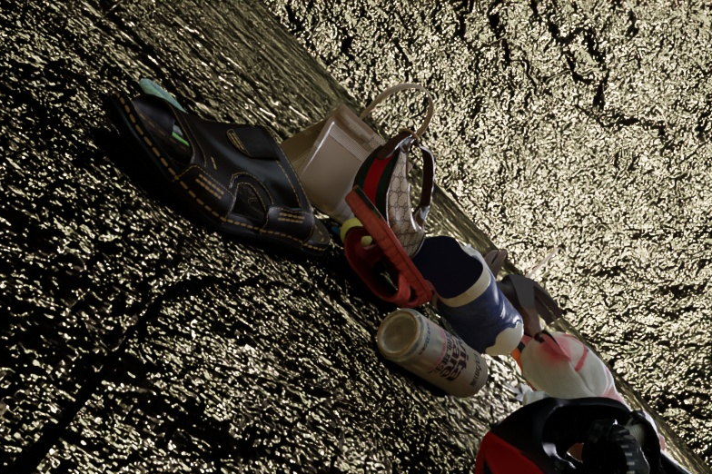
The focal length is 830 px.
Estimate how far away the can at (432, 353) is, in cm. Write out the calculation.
Edge pixels: (380, 323), (486, 383)
Actual span parallel to the image plane ≈ 12.2 cm
Span in pixels = √((486 - 380)² + (383 - 323)²) = 122 px
Distance = focal length × actual span / span in pixels = 830 × 12.2 / 122 = 83.0 cm
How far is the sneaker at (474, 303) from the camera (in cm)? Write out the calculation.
Edge pixels: (429, 236), (506, 355)
Actual span parallel to the image plane ≈ 18.4 cm
Span in pixels = √((506 - 429)² + (355 - 236)²) = 142 px
Distance = focal length × actual span / span in pixels = 830 × 18.4 / 142 = 107.5 cm
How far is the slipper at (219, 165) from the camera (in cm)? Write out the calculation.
Edge pixels: (111, 97), (331, 248)
Actual span parallel to the image plane ≈ 22.8 cm
Span in pixels = √((331 - 111)² + (248 - 97)²) = 267 px
Distance = focal length × actual span / span in pixels = 830 × 22.8 / 267 = 70.9 cm
